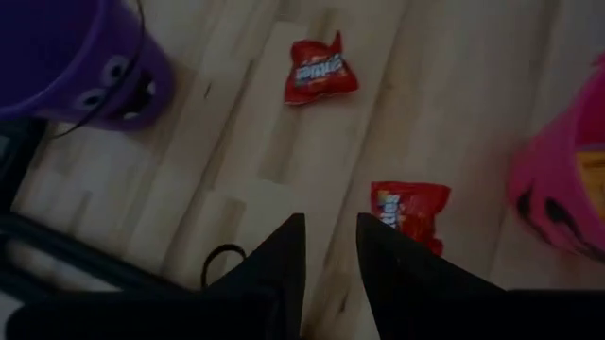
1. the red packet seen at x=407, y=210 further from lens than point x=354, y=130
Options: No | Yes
No
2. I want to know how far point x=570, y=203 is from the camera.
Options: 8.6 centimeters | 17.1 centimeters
17.1 centimeters
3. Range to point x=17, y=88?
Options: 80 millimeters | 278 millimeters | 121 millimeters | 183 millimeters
278 millimeters
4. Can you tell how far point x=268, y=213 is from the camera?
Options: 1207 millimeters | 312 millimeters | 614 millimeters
312 millimeters
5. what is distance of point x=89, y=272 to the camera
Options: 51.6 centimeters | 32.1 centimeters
32.1 centimeters
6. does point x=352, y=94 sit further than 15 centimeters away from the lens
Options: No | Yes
Yes
